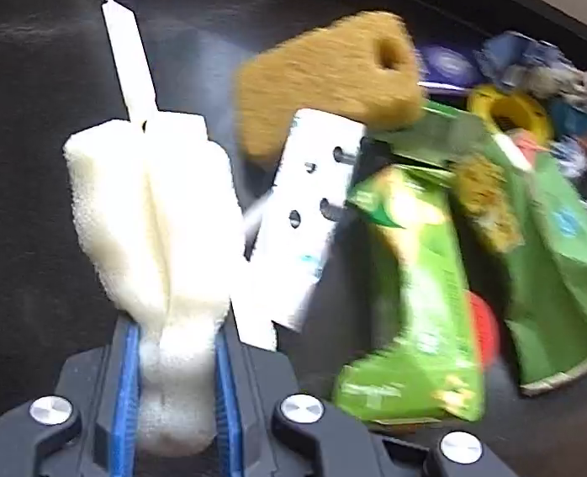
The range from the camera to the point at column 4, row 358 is 23.0 centimeters.
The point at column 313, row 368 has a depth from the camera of 24.2 centimeters.
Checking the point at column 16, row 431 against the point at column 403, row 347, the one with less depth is the point at column 16, row 431.
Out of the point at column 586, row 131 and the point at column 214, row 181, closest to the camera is the point at column 214, row 181.
